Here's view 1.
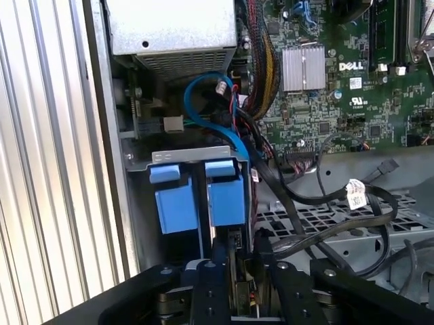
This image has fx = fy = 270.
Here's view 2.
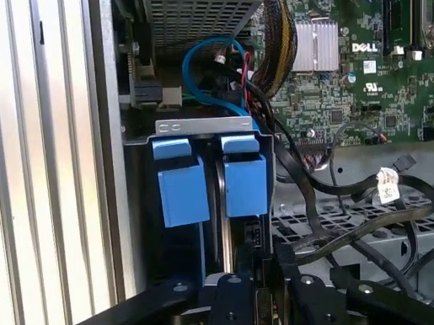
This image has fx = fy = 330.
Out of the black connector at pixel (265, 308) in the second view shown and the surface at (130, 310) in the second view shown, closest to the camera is the surface at (130, 310) in the second view shown.
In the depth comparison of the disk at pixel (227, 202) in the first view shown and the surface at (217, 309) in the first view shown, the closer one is the surface at (217, 309) in the first view shown.
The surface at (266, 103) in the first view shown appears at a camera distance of 21.4 cm.
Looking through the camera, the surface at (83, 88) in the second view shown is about 29.0 cm away.
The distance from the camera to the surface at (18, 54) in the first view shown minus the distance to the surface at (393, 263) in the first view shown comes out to 6.5 cm.
